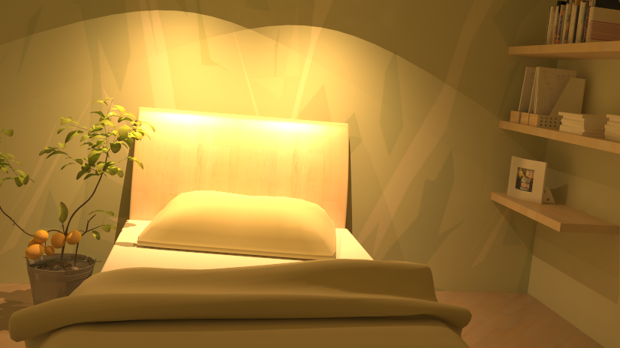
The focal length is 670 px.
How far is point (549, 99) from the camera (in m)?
3.350
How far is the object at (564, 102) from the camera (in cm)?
335.5
